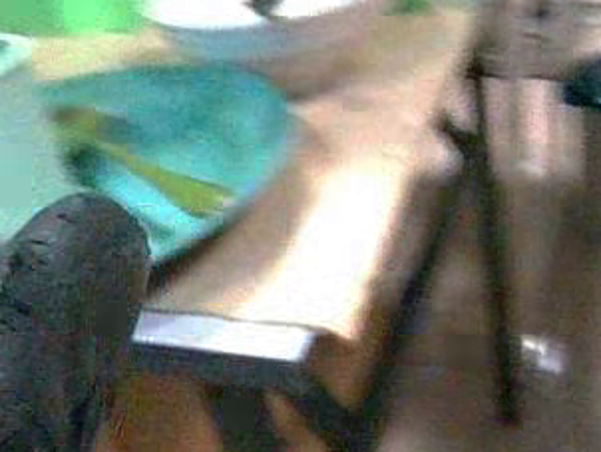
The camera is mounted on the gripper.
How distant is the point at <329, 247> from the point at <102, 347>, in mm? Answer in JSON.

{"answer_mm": 241}

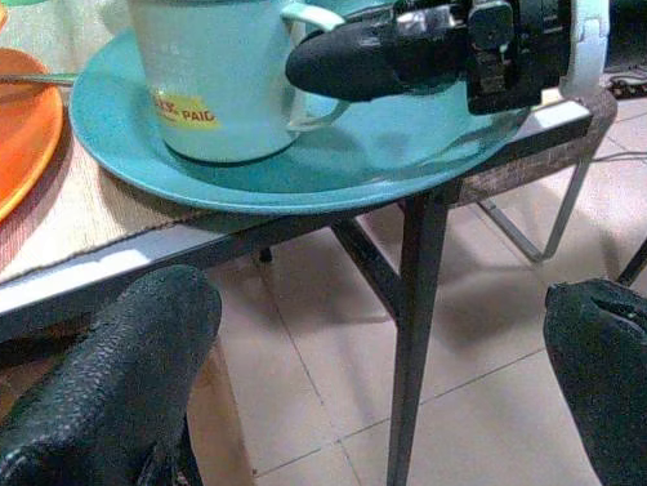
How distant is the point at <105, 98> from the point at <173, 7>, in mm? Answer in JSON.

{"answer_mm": 88}

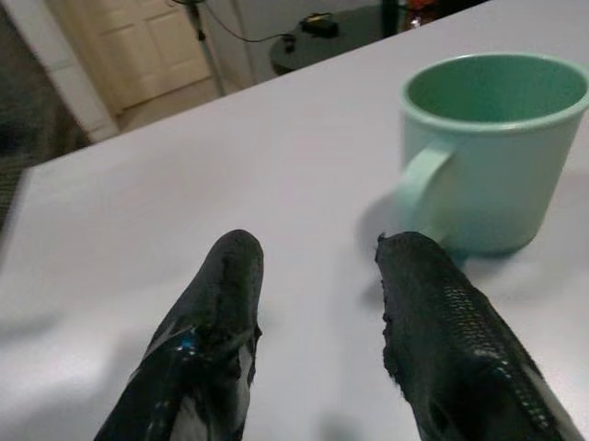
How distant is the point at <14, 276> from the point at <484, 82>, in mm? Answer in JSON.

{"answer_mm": 349}

